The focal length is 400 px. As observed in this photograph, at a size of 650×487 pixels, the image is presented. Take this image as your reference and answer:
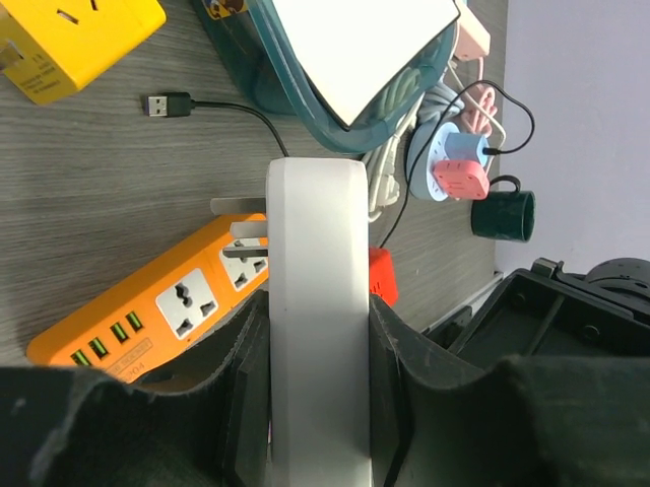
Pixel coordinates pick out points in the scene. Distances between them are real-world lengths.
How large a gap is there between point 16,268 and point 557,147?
83.8 cm

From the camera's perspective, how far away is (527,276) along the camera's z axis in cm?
18.3

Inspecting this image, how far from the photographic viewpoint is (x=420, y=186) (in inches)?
19.32

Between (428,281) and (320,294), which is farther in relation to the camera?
(428,281)

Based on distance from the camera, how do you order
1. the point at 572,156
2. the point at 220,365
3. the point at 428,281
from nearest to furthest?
1. the point at 220,365
2. the point at 428,281
3. the point at 572,156

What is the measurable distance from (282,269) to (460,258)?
2.012 feet

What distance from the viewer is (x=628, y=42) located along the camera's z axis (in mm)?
663

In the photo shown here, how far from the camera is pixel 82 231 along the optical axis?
22.3 centimetres

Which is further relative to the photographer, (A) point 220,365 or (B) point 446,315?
(B) point 446,315

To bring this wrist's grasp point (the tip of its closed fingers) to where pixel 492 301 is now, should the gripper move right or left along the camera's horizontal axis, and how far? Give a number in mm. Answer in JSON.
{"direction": "right", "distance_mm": 79}

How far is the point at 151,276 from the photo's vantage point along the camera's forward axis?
0.236m

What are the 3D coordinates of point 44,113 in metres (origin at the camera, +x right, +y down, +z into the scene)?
(-0.145, -0.068, 0.203)

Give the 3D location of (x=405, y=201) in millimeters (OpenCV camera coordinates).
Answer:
(97, -54, 485)

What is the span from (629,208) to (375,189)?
580 mm

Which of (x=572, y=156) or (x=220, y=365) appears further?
(x=572, y=156)

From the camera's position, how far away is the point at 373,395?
109 millimetres

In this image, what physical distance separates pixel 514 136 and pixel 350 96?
0.648 meters

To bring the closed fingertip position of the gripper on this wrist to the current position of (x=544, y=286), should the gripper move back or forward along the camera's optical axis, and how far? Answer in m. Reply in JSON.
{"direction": "forward", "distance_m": 0.028}

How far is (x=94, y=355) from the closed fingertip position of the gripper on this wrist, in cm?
13.6

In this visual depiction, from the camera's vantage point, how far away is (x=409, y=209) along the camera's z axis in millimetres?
520

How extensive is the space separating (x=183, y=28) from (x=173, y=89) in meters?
0.040

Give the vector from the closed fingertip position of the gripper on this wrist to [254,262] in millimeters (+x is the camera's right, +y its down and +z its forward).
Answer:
(-48, -6, 135)

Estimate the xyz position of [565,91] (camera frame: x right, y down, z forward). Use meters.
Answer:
(0.442, -0.285, 0.729)

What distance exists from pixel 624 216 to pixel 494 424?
0.852m

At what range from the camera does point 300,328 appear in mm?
115

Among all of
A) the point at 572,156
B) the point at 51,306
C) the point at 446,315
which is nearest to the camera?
the point at 51,306

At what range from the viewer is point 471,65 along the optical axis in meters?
0.617
